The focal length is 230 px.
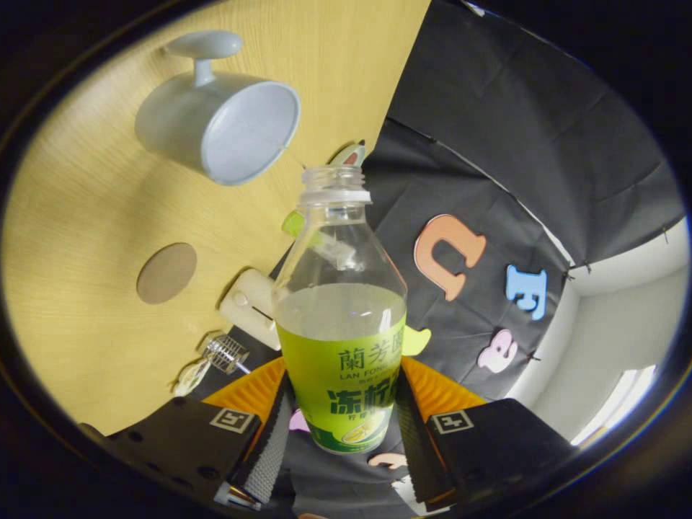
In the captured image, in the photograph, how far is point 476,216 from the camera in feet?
2.71

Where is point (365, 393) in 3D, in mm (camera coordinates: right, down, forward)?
(10, 76, 96)

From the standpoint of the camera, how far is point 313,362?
9.2 centimetres

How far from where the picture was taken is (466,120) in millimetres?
640

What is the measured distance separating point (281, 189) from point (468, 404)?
1.707 ft

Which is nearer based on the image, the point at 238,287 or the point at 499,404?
the point at 499,404

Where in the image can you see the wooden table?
(89,216)

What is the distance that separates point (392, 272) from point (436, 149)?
956 mm

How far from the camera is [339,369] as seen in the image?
9.0 cm

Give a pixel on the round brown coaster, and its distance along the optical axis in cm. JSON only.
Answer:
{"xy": [167, 272], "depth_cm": 27.6}

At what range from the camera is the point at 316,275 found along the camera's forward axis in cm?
9.4

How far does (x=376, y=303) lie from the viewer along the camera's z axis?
0.303 ft

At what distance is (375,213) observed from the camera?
776 millimetres

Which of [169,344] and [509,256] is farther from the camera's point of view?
[509,256]

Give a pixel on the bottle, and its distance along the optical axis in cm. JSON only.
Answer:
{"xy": [342, 317], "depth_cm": 8.9}

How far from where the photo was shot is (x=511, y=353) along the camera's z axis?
0.82 metres

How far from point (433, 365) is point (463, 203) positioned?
746 millimetres

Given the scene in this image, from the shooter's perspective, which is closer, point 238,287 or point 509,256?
point 238,287

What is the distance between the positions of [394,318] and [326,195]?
0.07 meters

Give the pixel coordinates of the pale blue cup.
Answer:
(220, 125)

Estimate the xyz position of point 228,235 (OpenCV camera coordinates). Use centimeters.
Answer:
(-22.7, -5.5, 40.8)
